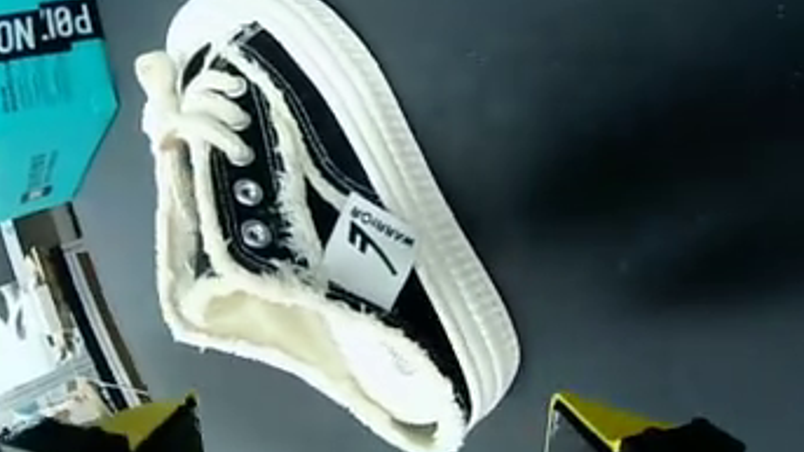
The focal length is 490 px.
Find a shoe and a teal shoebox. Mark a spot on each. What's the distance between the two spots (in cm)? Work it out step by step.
Shoe: at (315, 223), depth ≈ 18.9 cm
Teal shoebox: at (43, 76), depth ≈ 40.0 cm
Offset in the image plane ≈ 33.3 cm
Depth offset = 40.0 - 18.9 = 21.1 cm
Straight-line distance = √(offset in the image plane² + depth offset²) = √(33.3² + 21.1²) = 39.4 cm
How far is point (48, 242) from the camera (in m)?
1.56
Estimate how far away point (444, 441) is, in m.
0.20
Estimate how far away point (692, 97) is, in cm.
13.4
